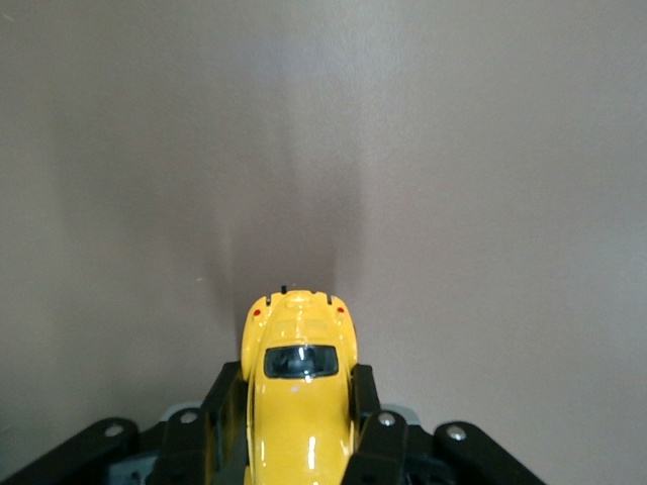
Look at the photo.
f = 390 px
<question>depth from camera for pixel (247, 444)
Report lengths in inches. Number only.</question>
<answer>6.1</answer>
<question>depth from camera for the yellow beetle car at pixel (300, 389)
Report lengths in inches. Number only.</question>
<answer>5.6</answer>
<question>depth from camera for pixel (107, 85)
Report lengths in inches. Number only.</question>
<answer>7.0</answer>
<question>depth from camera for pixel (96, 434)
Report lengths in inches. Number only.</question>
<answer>4.1</answer>
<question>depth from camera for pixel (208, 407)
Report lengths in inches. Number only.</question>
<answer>4.9</answer>
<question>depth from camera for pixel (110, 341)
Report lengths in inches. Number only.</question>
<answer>7.5</answer>
